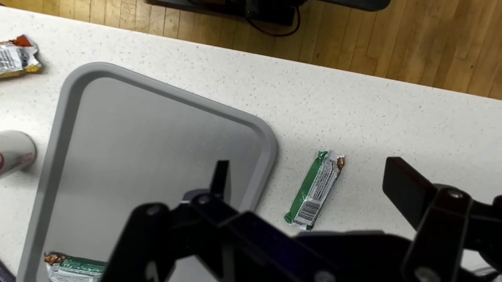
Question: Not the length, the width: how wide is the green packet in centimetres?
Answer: 4.2 centimetres or so.

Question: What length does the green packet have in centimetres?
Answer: I'd guess 13.1 centimetres.

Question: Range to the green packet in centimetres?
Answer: The depth is 43.0 centimetres.

